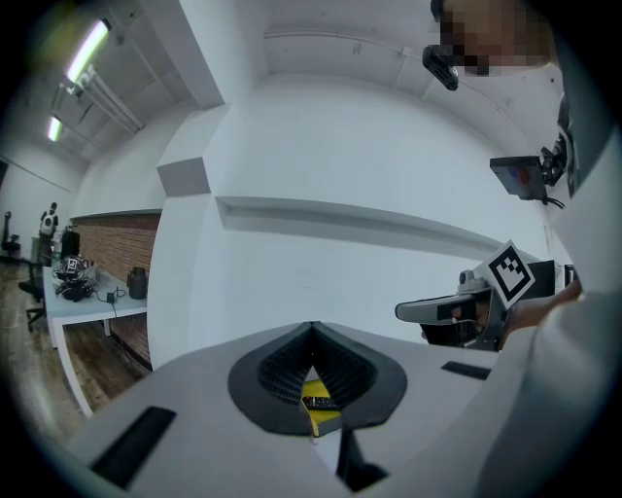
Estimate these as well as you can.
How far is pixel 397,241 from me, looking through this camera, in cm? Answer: The camera is 85.1 centimeters from pixel 397,241.
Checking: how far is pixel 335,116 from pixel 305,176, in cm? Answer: 61.2 centimeters
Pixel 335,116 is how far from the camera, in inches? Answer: I'd say 32.8 inches.
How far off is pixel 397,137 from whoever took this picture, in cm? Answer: Looks like 81.3 centimeters.
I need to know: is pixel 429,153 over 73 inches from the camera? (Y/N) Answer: N
